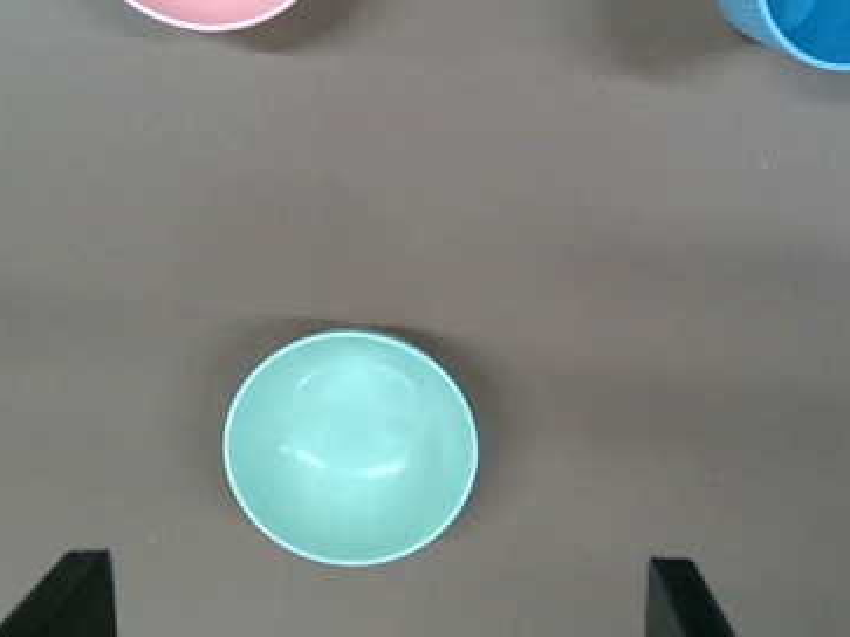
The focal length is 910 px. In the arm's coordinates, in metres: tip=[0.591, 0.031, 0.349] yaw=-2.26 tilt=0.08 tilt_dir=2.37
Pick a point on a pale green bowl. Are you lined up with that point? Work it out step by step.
Pale green bowl: pixel (352, 446)
Where the gripper would land: (426, 231)
Gap right in the picture ≈ -0.046 m
Gap up in the picture ≈ -0.127 m
Picture right, in the arm's axes = (cos(yaw), sin(yaw)) = (cos(-2.26), sin(-2.26)) = (-0.636, -0.772)
Picture up, in the arm's axes = (-sin(yaw), cos(yaw)) = (0.772, -0.636)
Move = gap right * picture right + gap up * picture up = -0.046 * (-0.636, -0.772) + (-0.127) * (0.772, -0.636) = (-0.069, 0.116) m
Target = tip + move = (0.591, 0.031) + (-0.069, 0.116) = (0.522, 0.147) m
Distance to move = sqrt((-0.069)^2 + 0.116^2) = 0.135 m
Lined up (within 0.02 m)? 0.135 >= 0.02, so no
